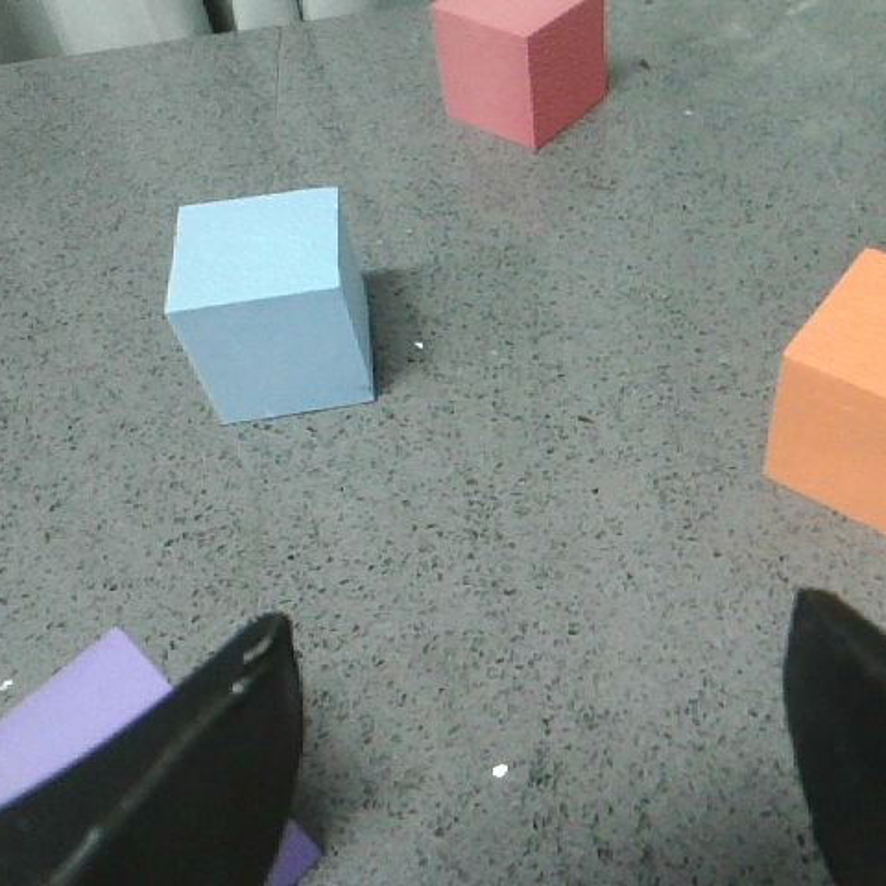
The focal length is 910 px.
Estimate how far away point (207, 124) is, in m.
0.499
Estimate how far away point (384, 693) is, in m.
0.280
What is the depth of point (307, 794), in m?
0.262
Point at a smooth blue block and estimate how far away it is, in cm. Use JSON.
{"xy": [266, 299], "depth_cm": 31.4}
